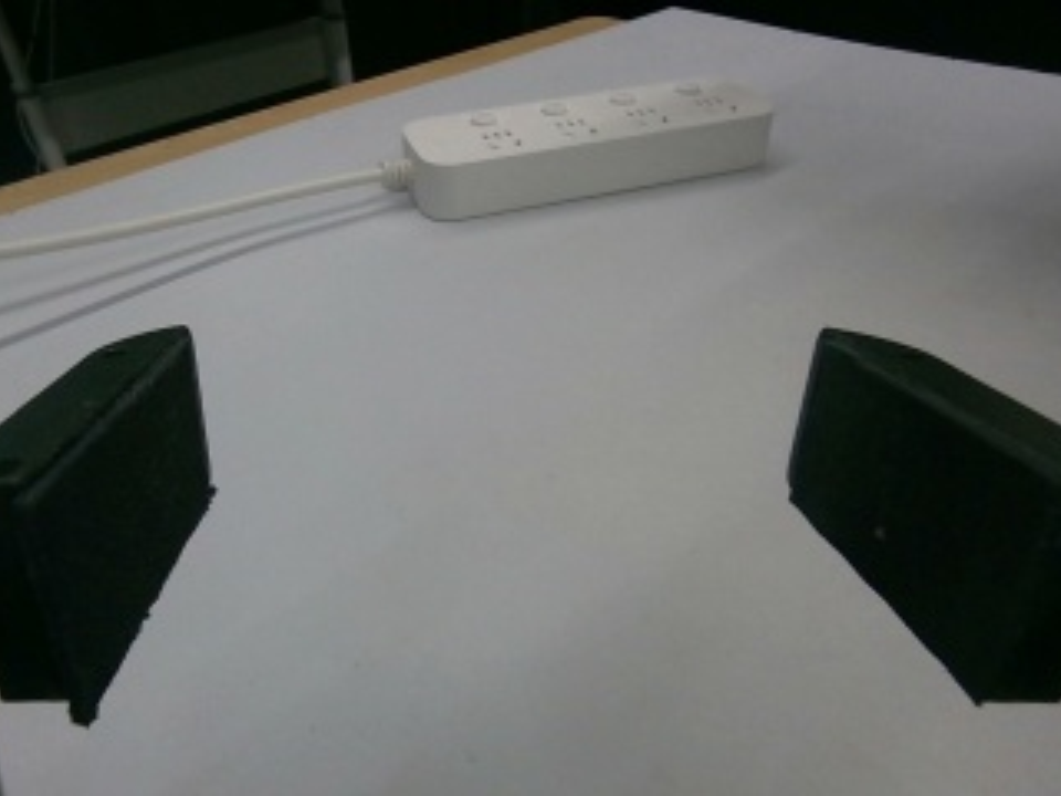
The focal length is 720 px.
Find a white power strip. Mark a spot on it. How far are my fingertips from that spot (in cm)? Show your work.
Where the fingertips would meet: at (512, 411), depth ≈ 11.2 cm
White power strip: at (538, 154), depth ≈ 36.3 cm
Forward = object depth - fingertip depth = 36.3 - 11.2 = 25.1 cm
Right of the fingertips ≈ 3.6 cm
Down from the fingertips ≈ -12.5 cm
Distance = sqrt(forward^2 + right^2 + down^2) = sqrt(25.1^2 + 3.6^2 + (-12.5)^2) = 28.3 cm
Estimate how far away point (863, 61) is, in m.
0.551
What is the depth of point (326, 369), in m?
0.288
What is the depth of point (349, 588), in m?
0.209
